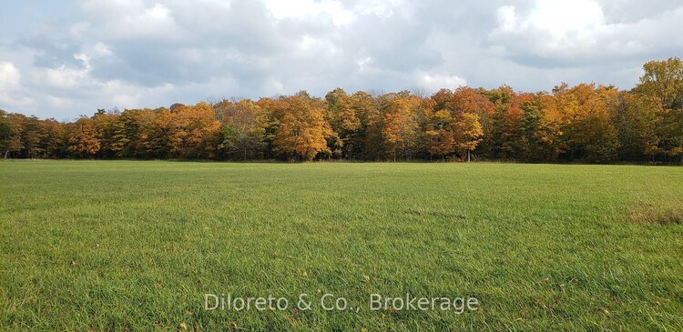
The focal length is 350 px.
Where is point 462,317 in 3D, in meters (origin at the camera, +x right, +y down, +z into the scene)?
(1.27, 1.60, 3.69)

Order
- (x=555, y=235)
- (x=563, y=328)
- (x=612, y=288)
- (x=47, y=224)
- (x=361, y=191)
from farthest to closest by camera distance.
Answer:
(x=361, y=191) > (x=47, y=224) > (x=555, y=235) > (x=612, y=288) > (x=563, y=328)

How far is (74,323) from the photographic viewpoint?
3705 mm

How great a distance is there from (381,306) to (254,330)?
1.41 meters

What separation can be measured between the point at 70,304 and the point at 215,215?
19.5ft

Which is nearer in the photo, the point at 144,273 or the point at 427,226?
the point at 144,273

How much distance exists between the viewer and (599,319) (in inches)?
141

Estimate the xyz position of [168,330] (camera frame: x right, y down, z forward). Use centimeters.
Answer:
(-177, 168, 356)

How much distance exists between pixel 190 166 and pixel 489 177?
38.4 metres

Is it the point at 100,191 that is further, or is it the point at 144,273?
the point at 100,191

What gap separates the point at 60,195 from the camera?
49.6 feet

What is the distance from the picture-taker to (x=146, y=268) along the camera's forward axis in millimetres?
5332

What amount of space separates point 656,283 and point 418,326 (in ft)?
11.0

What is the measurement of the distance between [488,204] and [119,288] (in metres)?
10.3

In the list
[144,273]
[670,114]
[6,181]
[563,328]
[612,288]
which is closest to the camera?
[563,328]

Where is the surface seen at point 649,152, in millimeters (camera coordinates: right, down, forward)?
(39892, -1768, 45219)

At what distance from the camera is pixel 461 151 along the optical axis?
59.4 m

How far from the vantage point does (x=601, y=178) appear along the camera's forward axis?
67.8 ft

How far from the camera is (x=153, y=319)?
3.77 metres

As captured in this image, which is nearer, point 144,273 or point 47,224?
point 144,273

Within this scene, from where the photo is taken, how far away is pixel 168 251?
20.6 feet

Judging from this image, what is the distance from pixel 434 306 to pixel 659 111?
2294 inches

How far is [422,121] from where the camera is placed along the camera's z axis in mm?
64625
